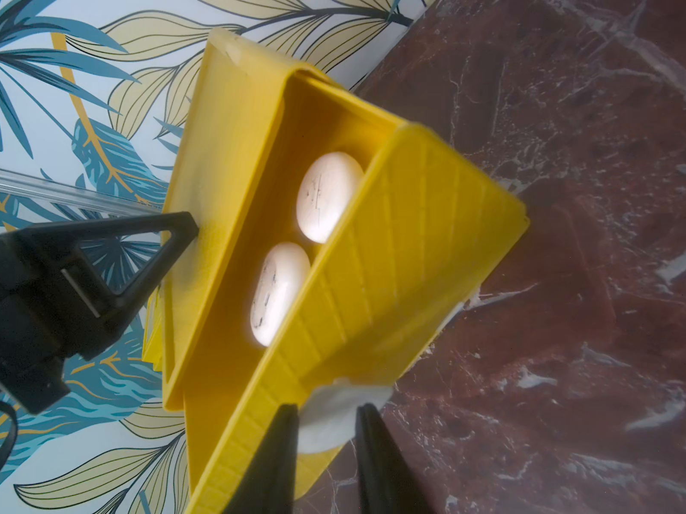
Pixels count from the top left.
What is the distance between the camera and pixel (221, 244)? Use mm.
131 millimetres
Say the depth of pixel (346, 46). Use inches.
16.8 inches
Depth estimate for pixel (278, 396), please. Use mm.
99 millimetres
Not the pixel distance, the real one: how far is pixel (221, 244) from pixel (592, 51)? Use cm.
29.9 centimetres
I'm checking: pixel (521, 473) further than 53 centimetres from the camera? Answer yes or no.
No
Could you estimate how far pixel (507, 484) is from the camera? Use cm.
23.0 centimetres
